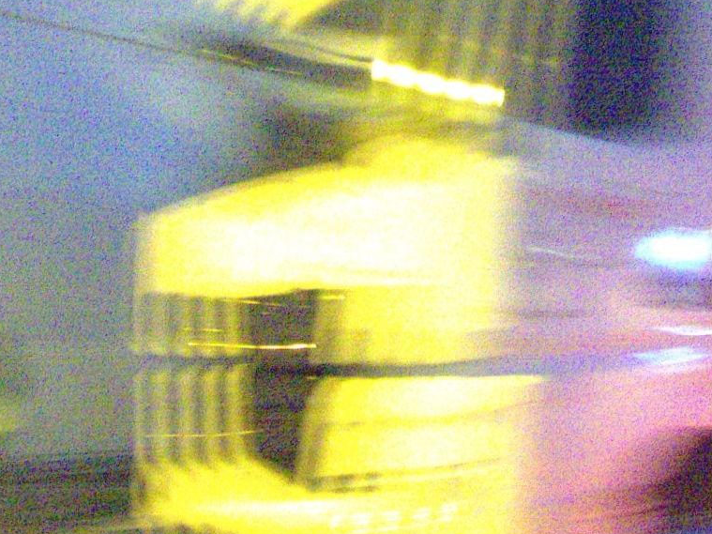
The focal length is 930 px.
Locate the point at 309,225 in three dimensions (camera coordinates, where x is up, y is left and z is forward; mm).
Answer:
(153, 174, 3698)

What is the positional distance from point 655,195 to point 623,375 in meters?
0.69

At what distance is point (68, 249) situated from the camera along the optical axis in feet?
29.2

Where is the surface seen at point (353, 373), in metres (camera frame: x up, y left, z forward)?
(-0.38, 0.00, 3.45)

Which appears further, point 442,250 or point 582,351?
point 582,351

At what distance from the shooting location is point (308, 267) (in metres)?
3.71

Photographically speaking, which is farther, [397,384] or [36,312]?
[36,312]

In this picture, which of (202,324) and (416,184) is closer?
(416,184)

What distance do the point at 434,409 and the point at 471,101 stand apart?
1.02 meters

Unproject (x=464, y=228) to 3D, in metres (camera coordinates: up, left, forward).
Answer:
(0.13, -0.37, 3.13)

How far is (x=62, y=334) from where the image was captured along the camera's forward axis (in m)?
8.83

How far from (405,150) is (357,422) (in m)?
0.95

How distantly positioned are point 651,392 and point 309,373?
1.34 m

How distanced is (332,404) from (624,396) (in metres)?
1.12

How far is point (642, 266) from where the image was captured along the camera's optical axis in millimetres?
3499

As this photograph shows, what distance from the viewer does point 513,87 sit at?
3.11m

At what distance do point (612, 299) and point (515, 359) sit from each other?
468 millimetres

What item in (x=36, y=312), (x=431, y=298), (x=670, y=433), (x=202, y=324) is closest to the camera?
(x=431, y=298)

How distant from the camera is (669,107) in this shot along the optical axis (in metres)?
3.65

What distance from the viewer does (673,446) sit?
461 centimetres

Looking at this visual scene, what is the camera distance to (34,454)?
8677 millimetres

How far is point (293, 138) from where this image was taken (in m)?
4.02

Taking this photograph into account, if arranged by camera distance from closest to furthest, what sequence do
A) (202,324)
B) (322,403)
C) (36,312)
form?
1. (322,403)
2. (202,324)
3. (36,312)
